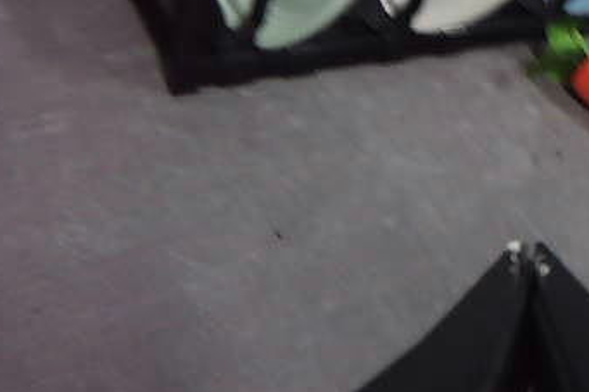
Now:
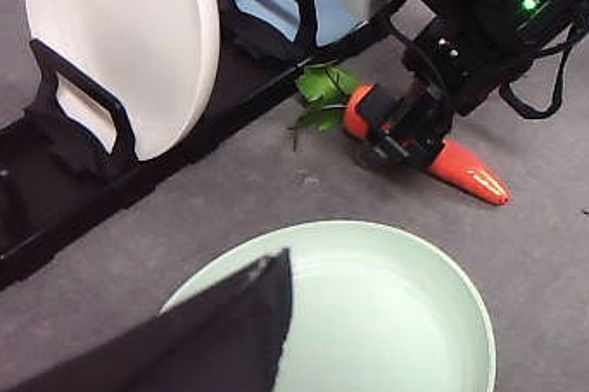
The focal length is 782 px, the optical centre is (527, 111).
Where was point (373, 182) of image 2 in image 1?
[583, 135]
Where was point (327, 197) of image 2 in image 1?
[543, 129]
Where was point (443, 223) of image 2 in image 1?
out of view
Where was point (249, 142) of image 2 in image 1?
[487, 62]
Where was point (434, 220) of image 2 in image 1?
out of view
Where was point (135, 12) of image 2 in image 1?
out of view
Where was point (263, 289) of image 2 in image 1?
on the gripper
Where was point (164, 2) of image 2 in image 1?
out of view
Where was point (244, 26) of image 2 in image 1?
out of view
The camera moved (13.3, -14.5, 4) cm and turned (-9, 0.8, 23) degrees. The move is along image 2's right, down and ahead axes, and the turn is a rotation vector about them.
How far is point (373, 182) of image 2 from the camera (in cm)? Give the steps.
Match in image 1: (583, 135)
Lens distortion: small
Without the rotation = (583, 135) rotated by (9, -0.8, -23) degrees = (553, -7)
Parallax in y = -7 - 182 = -189 px
Pixels from centre = -7 - 111 = -118 px
Depth = (focal length * move down - pixels from centre * move ahead) / parallax = (782 * (-14.5) - (-118) * 4) / (-189) = (-11339 - (-472)) / (-189) = -10867 / (-189) = 57.5 cm
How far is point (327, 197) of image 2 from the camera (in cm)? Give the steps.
Match in image 1: (543, 129)
Lens distortion: small
Without the rotation = (543, 129) rotated by (9, -0.8, -23) degrees = (514, 3)
Parallax in y = 3 - 197 = -194 px
Pixels from centre = 3 - 111 = -108 px
Depth = (focal length * move down - pixels from centre * move ahead) / parallax = (782 * (-14.5) - (-108) * 4) / (-194) = (-11339 - (-432)) / (-194) = -10907 / (-194) = 56.2 cm
